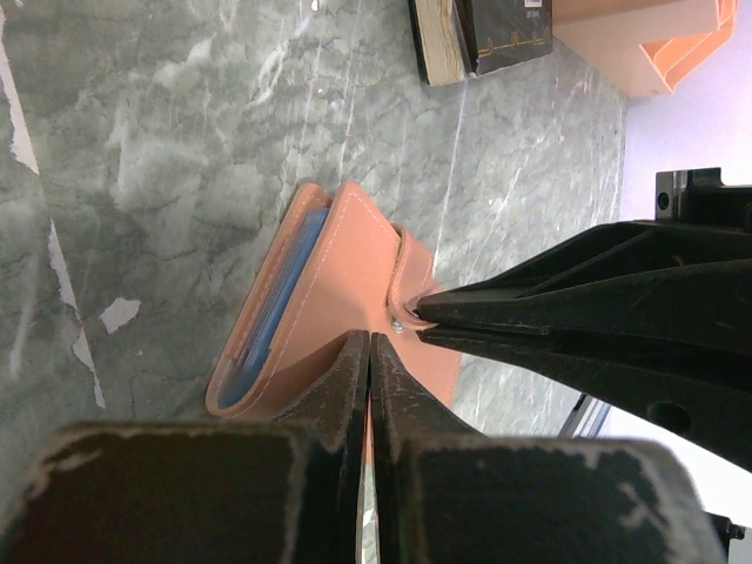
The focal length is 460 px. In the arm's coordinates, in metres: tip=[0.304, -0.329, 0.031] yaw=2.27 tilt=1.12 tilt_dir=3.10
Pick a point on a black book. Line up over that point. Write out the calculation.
Black book: pixel (465, 38)
Where the gripper would land: (328, 333)
Error right in the picture ≈ 0.050 m
Error up in the picture ≈ 0.106 m
Picture right, in the arm's axes = (cos(yaw), sin(yaw)) = (cos(2.27), sin(2.27)) = (-0.644, 0.765)
Picture up, in the arm's axes = (-sin(yaw), cos(yaw)) = (-0.765, -0.644)
Move = error right · picture right + error up · picture up = 0.050 · (-0.644, 0.765) + 0.106 · (-0.765, -0.644) = (-0.113, -0.030) m
Target = tip + move = (0.304, -0.329) + (-0.113, -0.030) = (0.191, -0.359) m
Distance to move = √((-0.113)² + (-0.030)²) = 0.117 m
Lined up before the move (within 0.02 m)? 0.117 ≥ 0.02, so no
